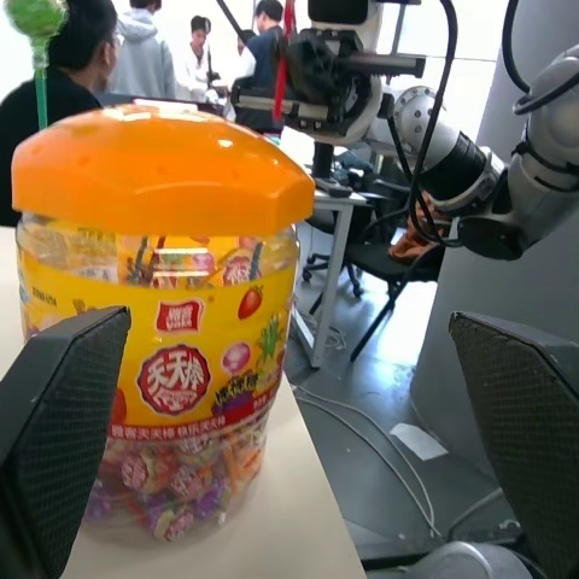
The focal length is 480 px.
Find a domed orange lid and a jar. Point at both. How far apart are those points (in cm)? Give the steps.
Domed orange lid: pixel (134, 169), depth ≈ 16.8 cm
Jar: pixel (161, 210), depth ≈ 16.7 cm
Gap in the image plane ≈ 1.8 cm
Depth gap = 16.8 − 16.7 = 0.1 cm
Straight-line distance = √(gap in the image plane² + depth gap²) = √(1.8² + 0.1²) = 1.8 cm
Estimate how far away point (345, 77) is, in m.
0.311
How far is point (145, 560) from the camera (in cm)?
23.7
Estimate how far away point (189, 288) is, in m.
0.170
